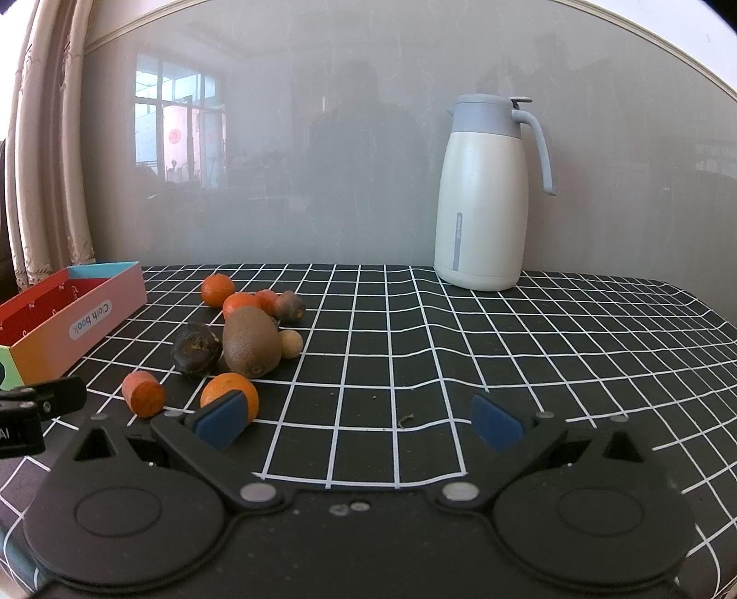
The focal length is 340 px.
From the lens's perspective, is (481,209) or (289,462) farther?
(481,209)

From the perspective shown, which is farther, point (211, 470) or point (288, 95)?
point (288, 95)

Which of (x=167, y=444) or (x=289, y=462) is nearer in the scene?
(x=167, y=444)

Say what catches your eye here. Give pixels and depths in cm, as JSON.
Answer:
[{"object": "cream jug", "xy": [483, 202], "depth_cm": 38.9}, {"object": "black tablecloth", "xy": [413, 349], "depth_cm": 30.2}, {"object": "glossy grey wall panel", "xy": [323, 160], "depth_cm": 49.3}]

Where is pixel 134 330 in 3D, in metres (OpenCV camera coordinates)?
(-0.258, 0.019, 0.323)

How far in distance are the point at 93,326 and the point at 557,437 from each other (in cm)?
39.6

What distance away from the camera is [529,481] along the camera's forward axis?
56mm

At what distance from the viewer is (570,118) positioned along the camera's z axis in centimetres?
42.8

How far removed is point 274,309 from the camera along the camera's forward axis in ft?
1.123

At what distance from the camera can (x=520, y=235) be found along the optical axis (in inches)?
16.20

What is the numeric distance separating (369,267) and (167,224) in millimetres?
382

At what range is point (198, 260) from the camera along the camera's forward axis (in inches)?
22.33

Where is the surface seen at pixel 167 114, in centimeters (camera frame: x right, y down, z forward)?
(-34.9, -35.4, 46.0)

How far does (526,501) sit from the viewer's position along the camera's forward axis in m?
0.050

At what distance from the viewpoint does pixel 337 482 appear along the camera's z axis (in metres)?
0.175

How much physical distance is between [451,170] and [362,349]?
26.5 cm

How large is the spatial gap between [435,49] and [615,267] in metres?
0.500

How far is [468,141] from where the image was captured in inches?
14.84
